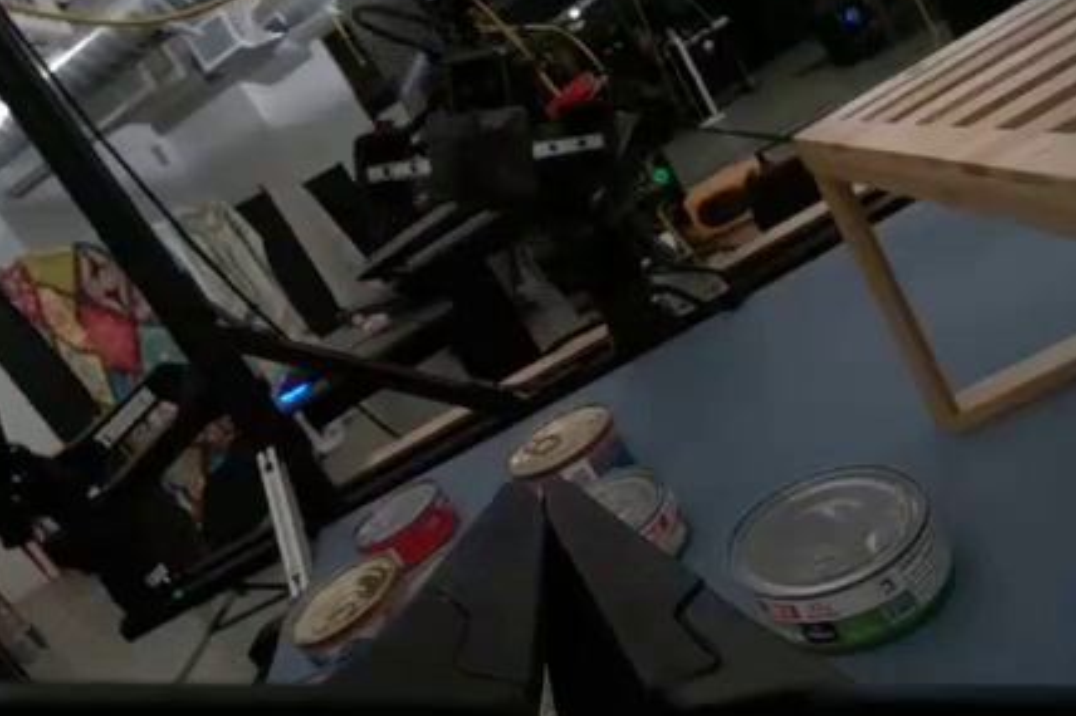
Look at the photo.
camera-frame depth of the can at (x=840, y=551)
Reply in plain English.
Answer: Measured from the camera, the can at (x=840, y=551) is 0.328 meters away.
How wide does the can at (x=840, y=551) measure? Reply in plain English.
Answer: Measured across, the can at (x=840, y=551) comes to 0.074 meters.
